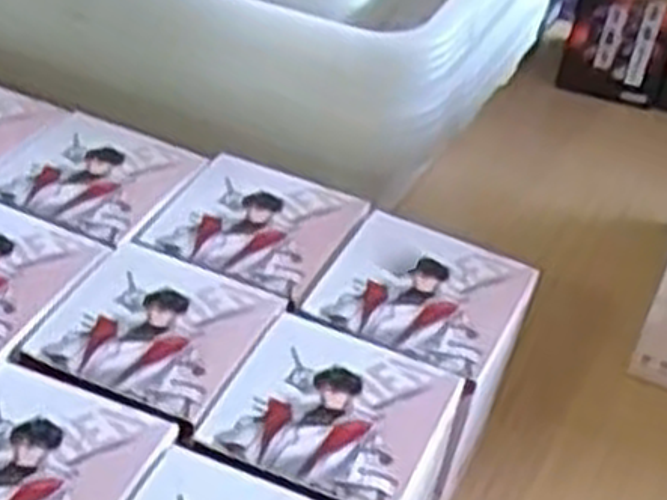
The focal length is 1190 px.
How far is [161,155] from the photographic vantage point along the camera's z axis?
586mm

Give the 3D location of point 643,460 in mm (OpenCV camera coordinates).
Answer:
(156, 107, 620)

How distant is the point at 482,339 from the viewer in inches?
19.96

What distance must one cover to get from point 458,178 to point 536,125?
0.118 meters

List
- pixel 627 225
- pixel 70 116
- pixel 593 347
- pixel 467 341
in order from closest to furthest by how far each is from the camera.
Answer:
pixel 467 341
pixel 70 116
pixel 593 347
pixel 627 225

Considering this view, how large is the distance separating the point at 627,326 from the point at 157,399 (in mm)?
339

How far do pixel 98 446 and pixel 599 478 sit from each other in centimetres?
28.5

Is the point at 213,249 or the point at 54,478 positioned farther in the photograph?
the point at 213,249

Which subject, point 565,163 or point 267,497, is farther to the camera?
point 565,163

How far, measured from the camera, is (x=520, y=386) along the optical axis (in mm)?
651

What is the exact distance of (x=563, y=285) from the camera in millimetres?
729

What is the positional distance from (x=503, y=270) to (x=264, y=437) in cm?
15.7

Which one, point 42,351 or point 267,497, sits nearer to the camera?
point 267,497

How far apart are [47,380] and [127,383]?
31 mm

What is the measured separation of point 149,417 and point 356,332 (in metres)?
0.101

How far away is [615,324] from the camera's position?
701 millimetres

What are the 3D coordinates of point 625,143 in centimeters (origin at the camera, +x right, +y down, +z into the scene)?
(20.8, -7.6, 89.0)

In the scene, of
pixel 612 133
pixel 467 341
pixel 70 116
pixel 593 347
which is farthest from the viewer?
pixel 612 133

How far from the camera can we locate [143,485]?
0.414 metres

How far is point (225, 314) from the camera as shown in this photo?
0.497 metres

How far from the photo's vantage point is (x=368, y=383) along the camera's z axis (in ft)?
1.553

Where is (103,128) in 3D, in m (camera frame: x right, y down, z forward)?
(-0.117, -0.062, 0.600)

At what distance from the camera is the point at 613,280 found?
2.426 ft
